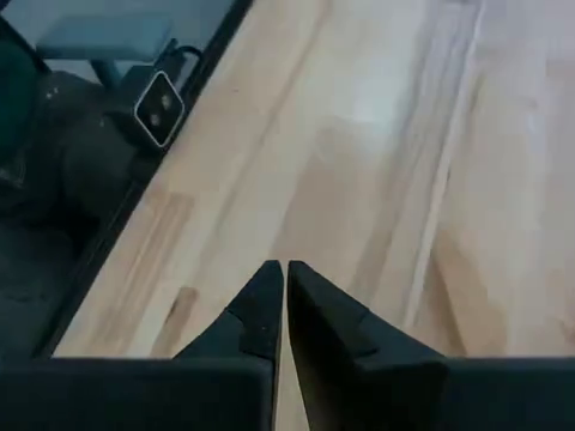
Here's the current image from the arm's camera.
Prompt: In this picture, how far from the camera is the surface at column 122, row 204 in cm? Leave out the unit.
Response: 27.6

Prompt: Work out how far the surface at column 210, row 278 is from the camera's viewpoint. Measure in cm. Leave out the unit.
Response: 24.5

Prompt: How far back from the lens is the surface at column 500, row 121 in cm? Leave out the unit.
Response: 27.1

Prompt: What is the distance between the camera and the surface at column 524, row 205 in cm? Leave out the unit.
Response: 24.3

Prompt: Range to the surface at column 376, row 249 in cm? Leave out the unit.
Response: 24.1

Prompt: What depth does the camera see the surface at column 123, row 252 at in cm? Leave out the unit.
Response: 26.0

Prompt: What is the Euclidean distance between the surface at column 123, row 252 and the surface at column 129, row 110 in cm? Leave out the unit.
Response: 9.6

